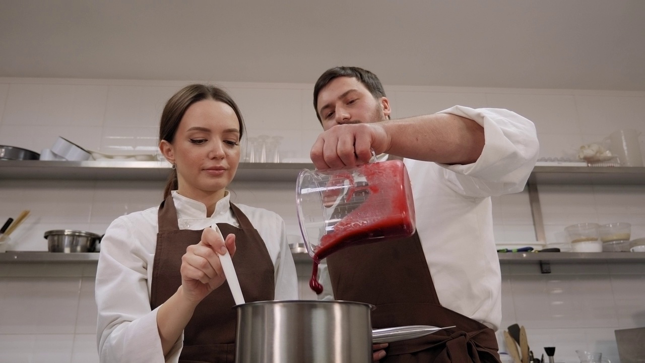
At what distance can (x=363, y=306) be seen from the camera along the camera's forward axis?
70 centimetres

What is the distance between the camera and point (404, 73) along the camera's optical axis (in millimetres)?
3041

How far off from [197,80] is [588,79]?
8.47ft

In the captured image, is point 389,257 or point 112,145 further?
point 112,145

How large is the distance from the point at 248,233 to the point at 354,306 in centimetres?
67

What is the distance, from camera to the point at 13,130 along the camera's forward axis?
9.59 ft

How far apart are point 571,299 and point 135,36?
114 inches

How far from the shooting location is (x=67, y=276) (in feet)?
8.63

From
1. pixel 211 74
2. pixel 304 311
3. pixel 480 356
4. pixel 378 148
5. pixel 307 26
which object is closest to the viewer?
pixel 304 311

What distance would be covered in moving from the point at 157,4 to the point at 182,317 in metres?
1.92

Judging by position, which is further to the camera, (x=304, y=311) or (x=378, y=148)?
(x=378, y=148)

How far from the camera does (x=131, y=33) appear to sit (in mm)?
2590

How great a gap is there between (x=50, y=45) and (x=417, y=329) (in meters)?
2.76

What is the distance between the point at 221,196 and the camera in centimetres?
134

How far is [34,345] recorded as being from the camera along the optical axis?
2521 mm

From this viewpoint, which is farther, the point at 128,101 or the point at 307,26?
the point at 128,101

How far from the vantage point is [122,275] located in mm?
1066

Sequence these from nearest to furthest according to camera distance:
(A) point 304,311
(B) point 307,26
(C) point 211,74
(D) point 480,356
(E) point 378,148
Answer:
(A) point 304,311 < (E) point 378,148 < (D) point 480,356 < (B) point 307,26 < (C) point 211,74

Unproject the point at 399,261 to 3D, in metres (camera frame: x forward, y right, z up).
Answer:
(1.15, 0.19, -0.19)

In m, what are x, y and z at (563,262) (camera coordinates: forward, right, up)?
(2.82, 1.43, -0.48)

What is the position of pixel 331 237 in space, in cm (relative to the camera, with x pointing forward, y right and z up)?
(85, 2, -10)

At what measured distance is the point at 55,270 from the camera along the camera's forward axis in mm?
2631

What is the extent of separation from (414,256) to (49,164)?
7.20 ft
